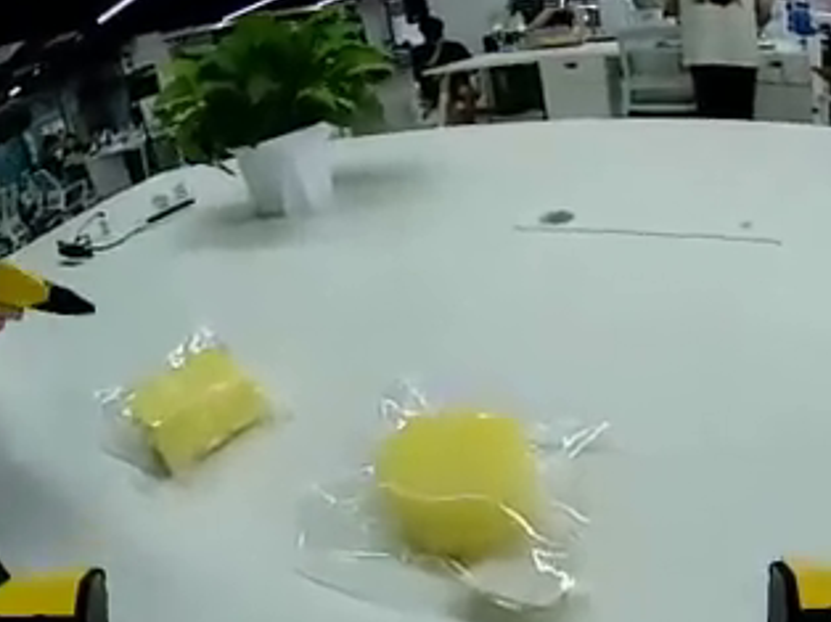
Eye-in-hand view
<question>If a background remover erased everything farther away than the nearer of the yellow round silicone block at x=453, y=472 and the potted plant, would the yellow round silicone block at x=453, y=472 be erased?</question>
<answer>no</answer>
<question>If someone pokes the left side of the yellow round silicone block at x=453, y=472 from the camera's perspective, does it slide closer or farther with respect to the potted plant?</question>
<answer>farther</answer>
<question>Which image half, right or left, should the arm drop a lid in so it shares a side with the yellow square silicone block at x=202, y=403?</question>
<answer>left</answer>
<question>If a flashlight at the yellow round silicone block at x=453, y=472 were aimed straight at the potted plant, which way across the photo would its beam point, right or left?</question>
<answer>left</answer>
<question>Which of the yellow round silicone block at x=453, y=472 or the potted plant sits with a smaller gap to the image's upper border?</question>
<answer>the potted plant</answer>
